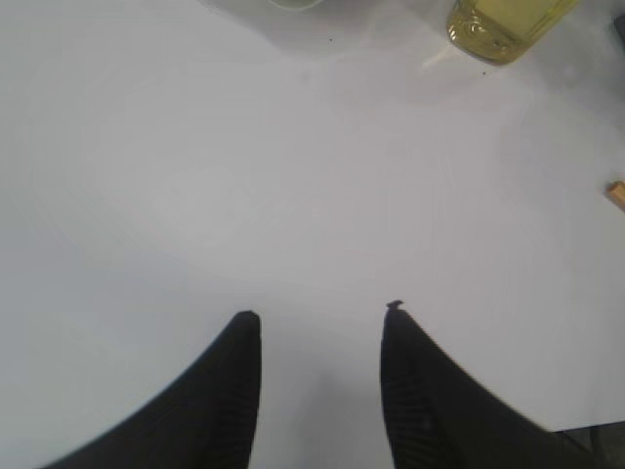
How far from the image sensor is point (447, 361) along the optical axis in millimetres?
94

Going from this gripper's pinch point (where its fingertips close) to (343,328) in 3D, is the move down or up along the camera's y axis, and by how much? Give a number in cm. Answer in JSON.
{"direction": "down", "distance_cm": 4.2}

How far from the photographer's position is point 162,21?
0.334m

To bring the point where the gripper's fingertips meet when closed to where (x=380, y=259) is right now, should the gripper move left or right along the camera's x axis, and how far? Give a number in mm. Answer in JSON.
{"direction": "right", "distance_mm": 44}

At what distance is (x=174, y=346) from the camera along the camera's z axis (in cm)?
30.9

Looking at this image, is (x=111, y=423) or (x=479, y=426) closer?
(x=479, y=426)

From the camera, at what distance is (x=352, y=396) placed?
12.44 inches

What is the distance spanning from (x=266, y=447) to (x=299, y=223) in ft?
0.475

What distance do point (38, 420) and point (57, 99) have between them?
0.668 ft

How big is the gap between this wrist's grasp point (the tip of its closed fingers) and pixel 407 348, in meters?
0.030

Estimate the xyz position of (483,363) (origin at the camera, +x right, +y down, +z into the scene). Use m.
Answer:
(0.116, 0.098, 0.328)

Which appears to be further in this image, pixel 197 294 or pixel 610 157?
pixel 610 157

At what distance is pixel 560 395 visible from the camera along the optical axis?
0.330 m

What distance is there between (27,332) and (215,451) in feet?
0.928

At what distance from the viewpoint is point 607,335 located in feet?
1.113

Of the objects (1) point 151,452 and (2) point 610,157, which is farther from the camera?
(2) point 610,157

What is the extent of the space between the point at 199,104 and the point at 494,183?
214 mm

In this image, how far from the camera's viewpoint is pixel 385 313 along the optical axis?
1.066 feet

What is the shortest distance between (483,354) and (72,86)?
329 millimetres

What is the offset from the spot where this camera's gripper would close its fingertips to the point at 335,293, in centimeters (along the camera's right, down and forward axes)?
(1.3, 1.9, 20.3)

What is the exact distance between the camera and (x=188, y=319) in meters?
0.312

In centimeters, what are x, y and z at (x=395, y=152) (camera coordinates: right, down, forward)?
(5.9, -4.7, 34.0)

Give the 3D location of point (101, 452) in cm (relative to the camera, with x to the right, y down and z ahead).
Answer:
(-2.8, 3.1, 6.4)

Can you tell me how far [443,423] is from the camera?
72 millimetres

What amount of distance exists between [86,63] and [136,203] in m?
0.101

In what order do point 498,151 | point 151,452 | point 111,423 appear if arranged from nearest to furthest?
point 151,452
point 111,423
point 498,151

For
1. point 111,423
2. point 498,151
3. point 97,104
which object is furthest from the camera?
point 498,151
